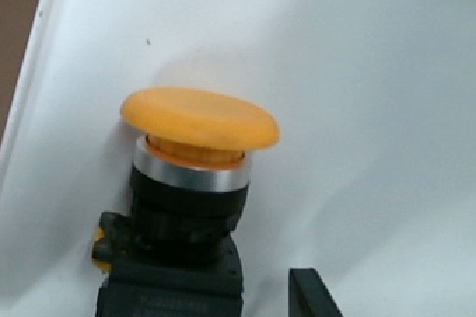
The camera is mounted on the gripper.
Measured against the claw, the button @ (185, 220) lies right.
